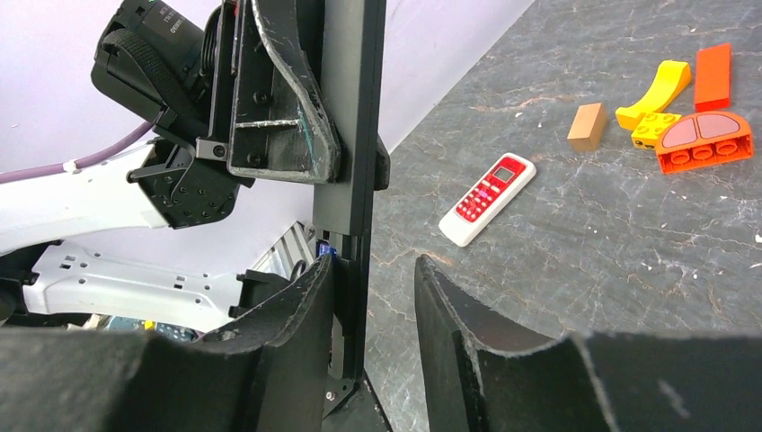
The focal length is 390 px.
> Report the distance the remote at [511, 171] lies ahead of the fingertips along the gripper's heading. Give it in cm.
approximately 26 cm
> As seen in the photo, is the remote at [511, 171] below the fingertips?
no
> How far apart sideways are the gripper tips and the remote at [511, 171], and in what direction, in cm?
right by 16 cm
